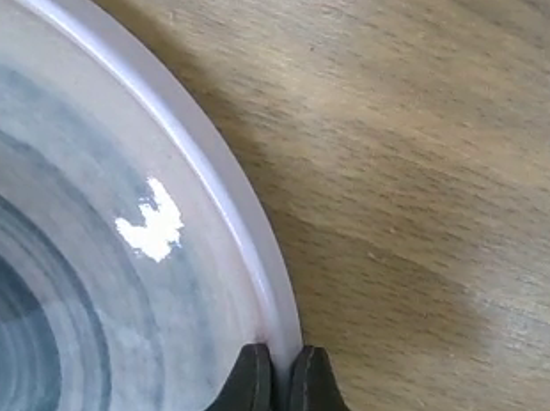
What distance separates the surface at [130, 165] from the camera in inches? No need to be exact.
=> around 6 in
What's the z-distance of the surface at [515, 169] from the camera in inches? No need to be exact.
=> around 5 in
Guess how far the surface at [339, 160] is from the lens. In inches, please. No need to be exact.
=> around 6 in
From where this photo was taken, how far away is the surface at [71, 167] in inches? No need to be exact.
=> around 6 in
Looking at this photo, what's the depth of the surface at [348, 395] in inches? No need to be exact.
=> around 6 in
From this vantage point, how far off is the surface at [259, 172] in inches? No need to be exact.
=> around 6 in
